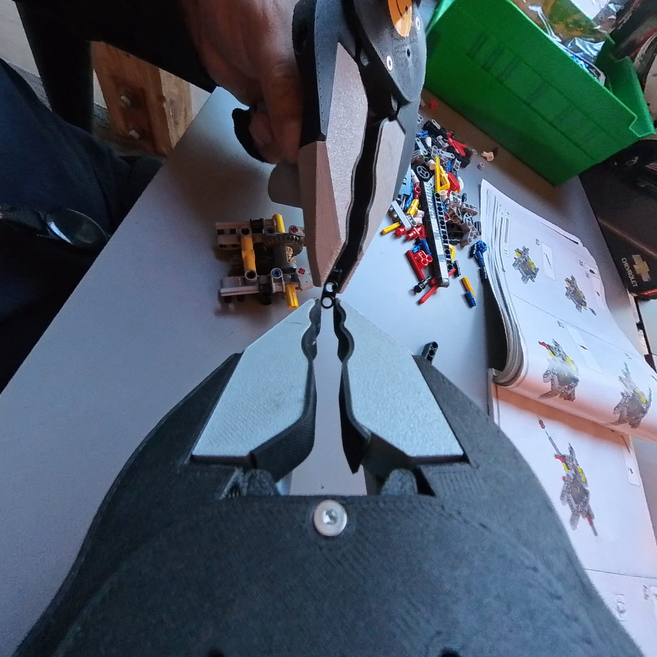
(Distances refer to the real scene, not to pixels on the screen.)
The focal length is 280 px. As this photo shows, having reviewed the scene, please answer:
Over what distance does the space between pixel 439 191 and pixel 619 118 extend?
25.5 centimetres

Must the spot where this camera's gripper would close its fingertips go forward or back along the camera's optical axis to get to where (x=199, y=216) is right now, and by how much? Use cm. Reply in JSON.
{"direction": "forward", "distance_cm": 4.5}

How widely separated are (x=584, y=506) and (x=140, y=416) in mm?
348

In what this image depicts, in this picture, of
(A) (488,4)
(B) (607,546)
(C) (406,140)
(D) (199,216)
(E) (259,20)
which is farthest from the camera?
(A) (488,4)

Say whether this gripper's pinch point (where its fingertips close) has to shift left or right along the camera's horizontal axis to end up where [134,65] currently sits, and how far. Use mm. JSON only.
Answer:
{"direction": "left", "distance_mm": 513}

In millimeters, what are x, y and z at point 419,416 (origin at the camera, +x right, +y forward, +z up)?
(24, 74, -24)

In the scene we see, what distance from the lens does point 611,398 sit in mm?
244

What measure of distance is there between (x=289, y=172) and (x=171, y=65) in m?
0.203

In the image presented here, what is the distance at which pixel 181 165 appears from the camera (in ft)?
0.673

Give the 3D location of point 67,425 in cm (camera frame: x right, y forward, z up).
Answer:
(-12.9, 13.7, -4.8)

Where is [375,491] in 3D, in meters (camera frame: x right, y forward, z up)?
(0.029, 0.173, -0.102)

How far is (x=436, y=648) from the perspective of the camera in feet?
0.121

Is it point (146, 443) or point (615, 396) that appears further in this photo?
point (615, 396)

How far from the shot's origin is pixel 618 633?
4.1cm

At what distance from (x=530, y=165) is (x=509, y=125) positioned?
0.241ft

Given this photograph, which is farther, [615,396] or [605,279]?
[605,279]

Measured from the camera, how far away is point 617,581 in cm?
22.4

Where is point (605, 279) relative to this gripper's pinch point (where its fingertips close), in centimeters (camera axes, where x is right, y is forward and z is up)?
(39.0, 23.5, 5.5)

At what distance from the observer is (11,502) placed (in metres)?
0.122

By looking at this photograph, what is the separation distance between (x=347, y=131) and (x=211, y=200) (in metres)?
0.123

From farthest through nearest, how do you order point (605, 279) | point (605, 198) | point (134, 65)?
1. point (134, 65)
2. point (605, 198)
3. point (605, 279)

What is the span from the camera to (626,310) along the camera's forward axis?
38.5 centimetres

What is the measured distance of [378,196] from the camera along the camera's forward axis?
152 mm

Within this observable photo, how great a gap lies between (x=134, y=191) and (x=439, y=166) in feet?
1.090

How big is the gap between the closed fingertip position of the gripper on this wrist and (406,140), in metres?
0.110

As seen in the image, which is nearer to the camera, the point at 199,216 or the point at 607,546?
the point at 199,216

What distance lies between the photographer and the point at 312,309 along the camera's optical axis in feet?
0.406
